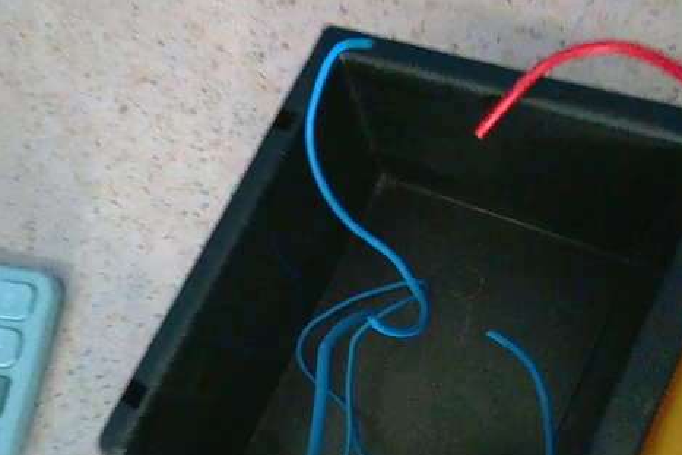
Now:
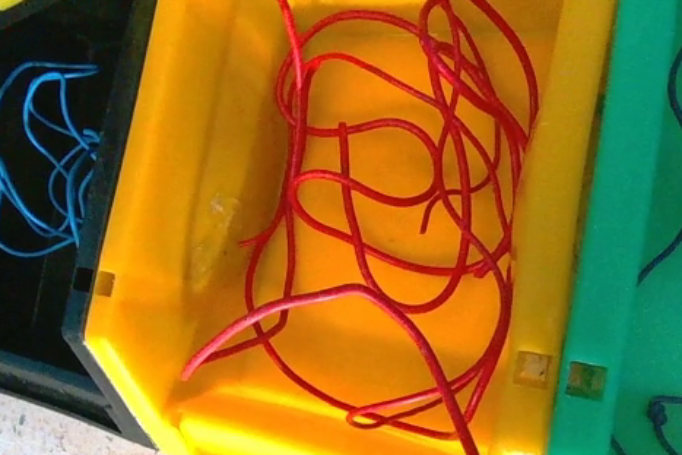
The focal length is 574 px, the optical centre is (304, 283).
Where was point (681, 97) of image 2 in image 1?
out of view
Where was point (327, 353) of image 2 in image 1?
out of view
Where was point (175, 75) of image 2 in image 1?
out of view
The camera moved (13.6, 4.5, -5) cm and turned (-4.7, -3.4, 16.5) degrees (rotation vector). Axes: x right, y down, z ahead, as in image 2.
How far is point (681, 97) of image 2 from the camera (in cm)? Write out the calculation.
In image 1: out of view, so can't triangulate
Depth ≈ 17.0 cm
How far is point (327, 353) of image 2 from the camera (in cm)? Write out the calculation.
In image 1: out of view, so can't triangulate
Depth ≈ 21.0 cm
